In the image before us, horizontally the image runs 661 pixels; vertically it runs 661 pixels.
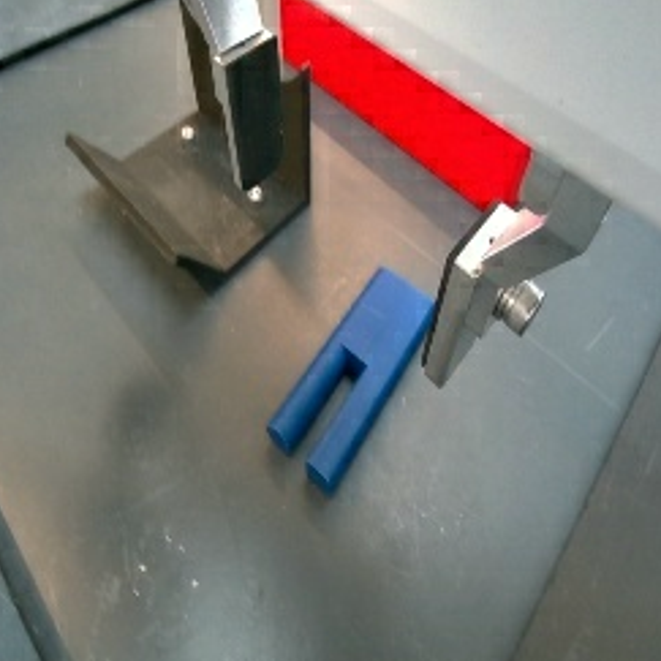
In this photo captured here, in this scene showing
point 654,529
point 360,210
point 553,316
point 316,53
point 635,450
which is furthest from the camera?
point 316,53

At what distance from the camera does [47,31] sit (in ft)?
1.243

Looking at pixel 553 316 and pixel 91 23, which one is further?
pixel 91 23

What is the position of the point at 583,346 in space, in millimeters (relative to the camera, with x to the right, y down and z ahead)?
(146, 7, 246)

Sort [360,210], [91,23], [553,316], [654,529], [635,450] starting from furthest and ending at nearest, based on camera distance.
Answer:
1. [91,23]
2. [360,210]
3. [553,316]
4. [635,450]
5. [654,529]

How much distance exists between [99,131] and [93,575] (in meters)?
0.259

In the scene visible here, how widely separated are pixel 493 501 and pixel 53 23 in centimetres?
46.6

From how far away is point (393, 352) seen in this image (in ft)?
0.729

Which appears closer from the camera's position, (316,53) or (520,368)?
(520,368)

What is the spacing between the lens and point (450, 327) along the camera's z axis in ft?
0.385

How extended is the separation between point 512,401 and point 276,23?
0.353 metres

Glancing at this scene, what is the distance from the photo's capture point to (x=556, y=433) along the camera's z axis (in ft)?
0.721

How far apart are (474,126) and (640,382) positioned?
0.148m

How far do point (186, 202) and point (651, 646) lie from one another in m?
0.286

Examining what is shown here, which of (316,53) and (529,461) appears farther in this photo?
(316,53)

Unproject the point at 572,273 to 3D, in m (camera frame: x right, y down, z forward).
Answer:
(0.154, -0.027, 0.272)

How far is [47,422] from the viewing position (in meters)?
0.214

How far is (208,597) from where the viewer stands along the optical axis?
18.0cm

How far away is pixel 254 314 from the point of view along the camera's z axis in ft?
0.821

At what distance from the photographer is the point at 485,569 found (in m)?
0.188

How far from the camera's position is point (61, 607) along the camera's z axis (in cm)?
17.6

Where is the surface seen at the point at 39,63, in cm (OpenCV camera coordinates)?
(-26.1, -18.0, 37.2)

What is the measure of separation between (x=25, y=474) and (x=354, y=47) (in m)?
0.295
